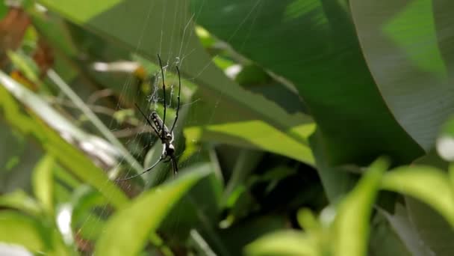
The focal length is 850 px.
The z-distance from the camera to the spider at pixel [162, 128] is 83 centimeters.
